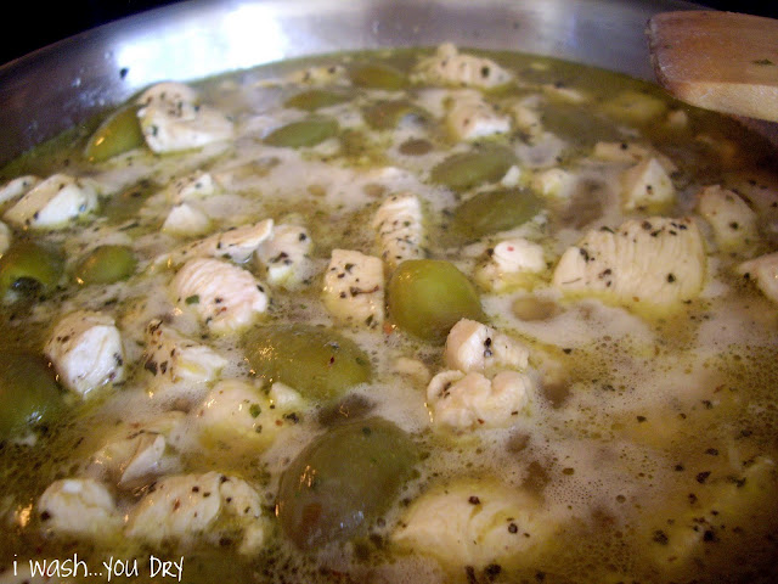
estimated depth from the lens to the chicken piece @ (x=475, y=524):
18.3 cm
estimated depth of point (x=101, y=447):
20.0 cm
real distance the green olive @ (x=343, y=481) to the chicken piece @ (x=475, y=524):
2.5 cm
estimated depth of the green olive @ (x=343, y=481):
18.3 cm
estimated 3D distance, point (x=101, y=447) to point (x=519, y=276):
9.8 cm
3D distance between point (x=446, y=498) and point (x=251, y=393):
4.5 cm
